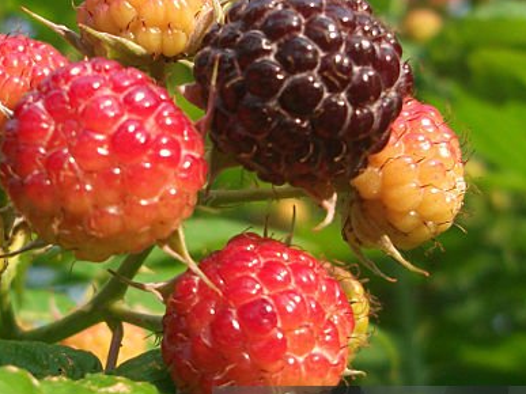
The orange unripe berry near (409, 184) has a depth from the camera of 10.3 centimeters.
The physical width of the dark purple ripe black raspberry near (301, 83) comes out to 1.3 centimeters.
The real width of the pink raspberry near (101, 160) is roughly 1.2 centimeters.
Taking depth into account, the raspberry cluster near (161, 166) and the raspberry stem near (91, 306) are 1.5 centimeters apart.
